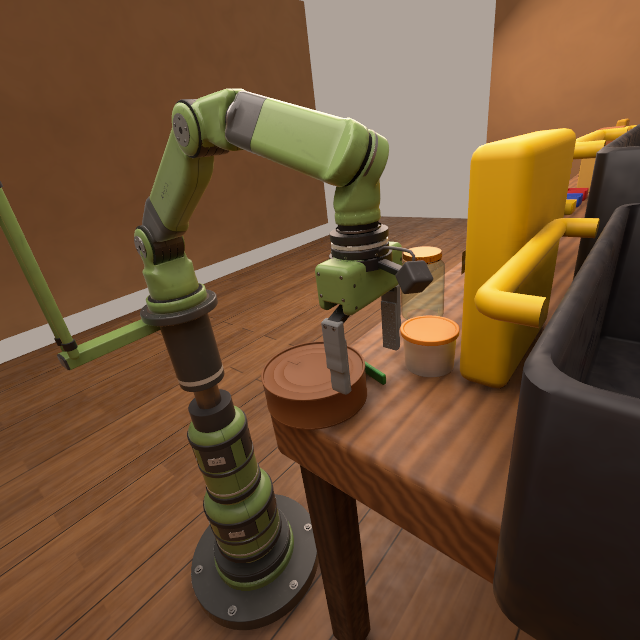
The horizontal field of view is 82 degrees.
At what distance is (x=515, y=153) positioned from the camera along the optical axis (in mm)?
456

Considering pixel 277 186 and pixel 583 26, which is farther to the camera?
pixel 277 186

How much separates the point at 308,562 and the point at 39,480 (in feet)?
4.44

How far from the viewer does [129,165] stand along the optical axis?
3.77 meters

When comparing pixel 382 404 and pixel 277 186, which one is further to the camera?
pixel 277 186

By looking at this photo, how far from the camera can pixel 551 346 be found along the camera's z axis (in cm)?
25.5

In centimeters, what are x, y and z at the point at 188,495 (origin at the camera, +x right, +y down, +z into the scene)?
(-54.0, 72.0, 150.3)

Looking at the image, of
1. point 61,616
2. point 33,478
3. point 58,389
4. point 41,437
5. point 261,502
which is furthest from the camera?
point 58,389

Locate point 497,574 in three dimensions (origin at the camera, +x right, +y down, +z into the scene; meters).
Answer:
(0.160, 0.229, 0.330)

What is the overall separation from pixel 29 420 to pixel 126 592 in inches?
56.34

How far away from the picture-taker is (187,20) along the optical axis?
3.92 metres

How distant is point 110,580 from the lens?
1.23 metres

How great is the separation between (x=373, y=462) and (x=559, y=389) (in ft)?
1.14

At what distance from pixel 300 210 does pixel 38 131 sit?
333.2 centimetres

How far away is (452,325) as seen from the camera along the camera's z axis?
2.208 ft

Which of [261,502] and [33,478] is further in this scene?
[33,478]

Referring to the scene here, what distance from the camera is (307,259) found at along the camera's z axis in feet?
14.49

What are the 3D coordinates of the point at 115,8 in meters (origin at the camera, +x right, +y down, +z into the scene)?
(-1.909, -2.907, 3.417)

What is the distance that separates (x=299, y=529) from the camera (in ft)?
4.14

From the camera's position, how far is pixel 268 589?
1.10 meters

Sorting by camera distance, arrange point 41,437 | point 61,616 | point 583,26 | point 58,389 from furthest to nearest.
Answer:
1. point 583,26
2. point 58,389
3. point 41,437
4. point 61,616

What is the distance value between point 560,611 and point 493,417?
299mm

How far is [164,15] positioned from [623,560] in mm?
5110
